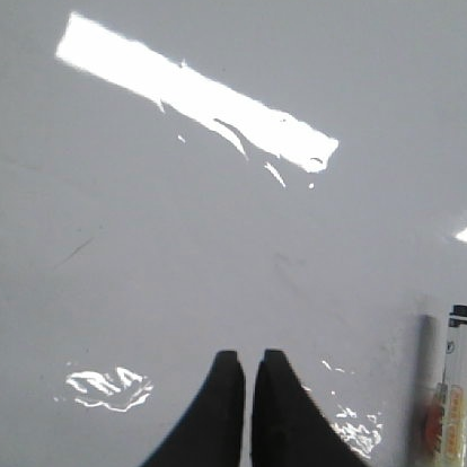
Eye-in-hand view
Estimate the straight-line distance from the gripper tips to the marker. (Unit: m) Just the number.
0.208
